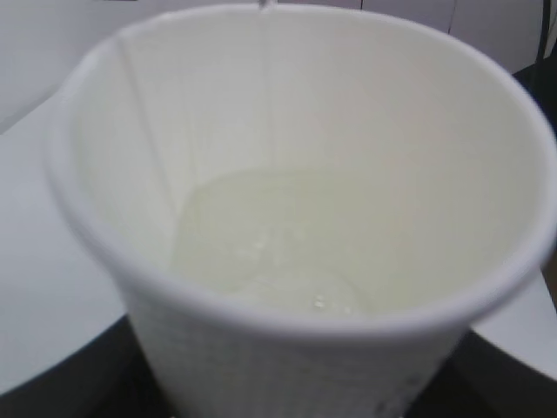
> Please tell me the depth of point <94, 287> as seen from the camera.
13.8 inches
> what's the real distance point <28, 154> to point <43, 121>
3.0 inches
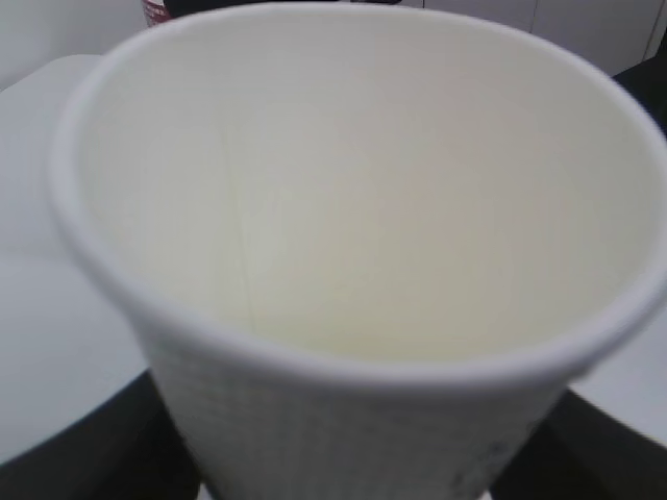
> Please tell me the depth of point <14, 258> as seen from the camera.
13.3 inches
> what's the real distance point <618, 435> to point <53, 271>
13.3 inches
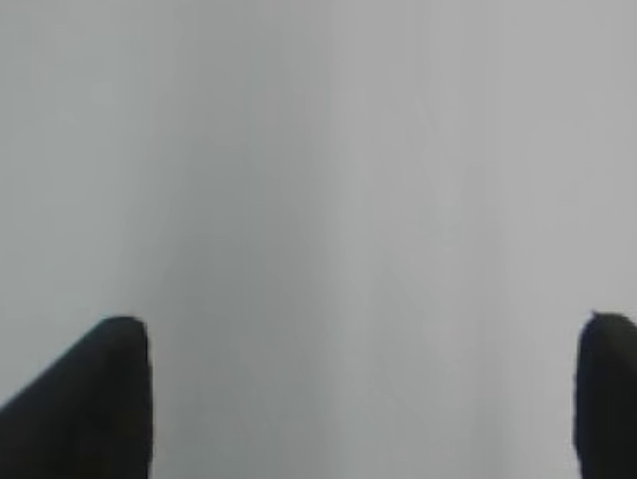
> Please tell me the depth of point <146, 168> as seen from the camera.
13.2 inches
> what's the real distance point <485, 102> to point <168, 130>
4.7 inches
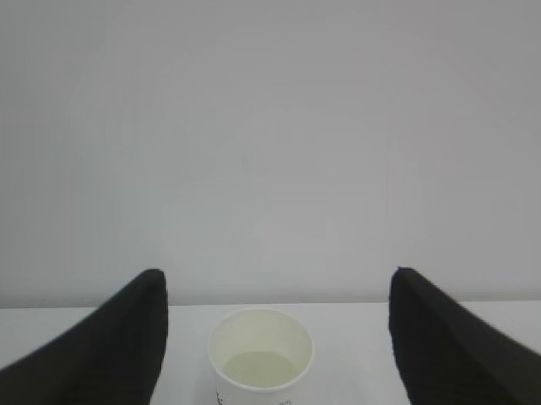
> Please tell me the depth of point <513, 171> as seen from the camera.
20.3 inches
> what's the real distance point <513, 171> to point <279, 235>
11.7 inches
